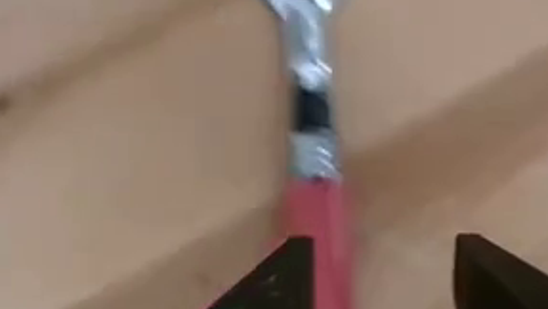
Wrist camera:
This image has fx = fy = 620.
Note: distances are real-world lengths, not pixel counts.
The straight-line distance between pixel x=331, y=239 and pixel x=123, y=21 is 64 millimeters.
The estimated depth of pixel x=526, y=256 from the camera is 156 millimeters.
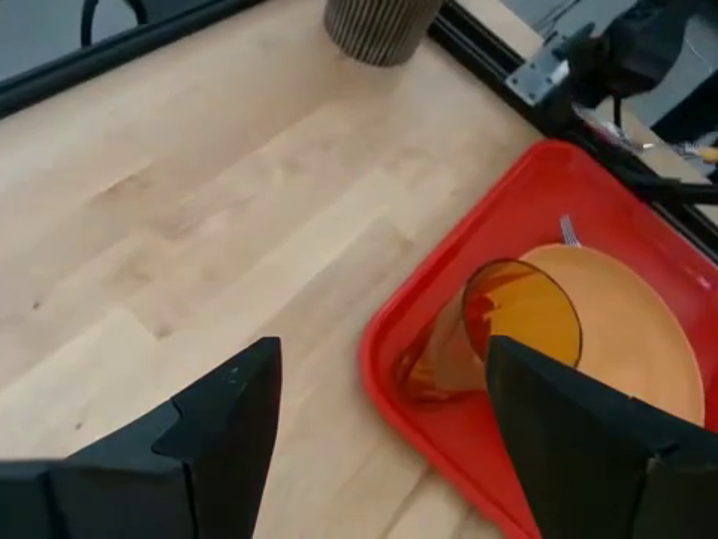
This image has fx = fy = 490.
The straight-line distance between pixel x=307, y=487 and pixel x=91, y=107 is 402 millimeters.
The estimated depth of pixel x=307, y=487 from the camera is 380 millimeters.
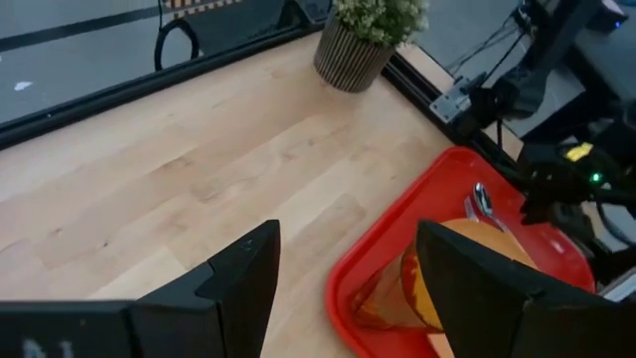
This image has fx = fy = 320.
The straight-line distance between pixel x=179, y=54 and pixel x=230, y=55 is 1164 millimeters.
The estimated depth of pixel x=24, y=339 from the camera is 35 millimeters.
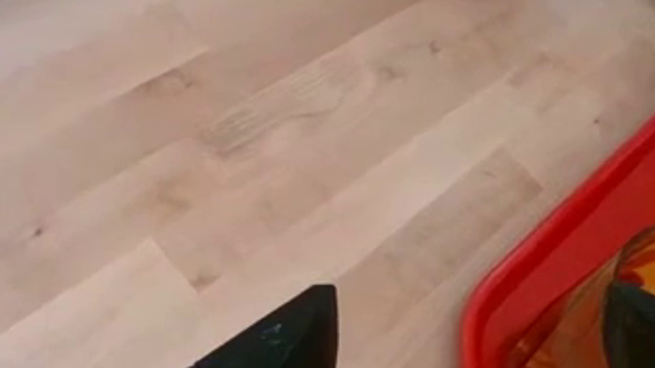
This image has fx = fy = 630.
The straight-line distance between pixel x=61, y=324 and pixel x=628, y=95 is 470 millimeters.
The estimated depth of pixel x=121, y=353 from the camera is 377 millimeters.
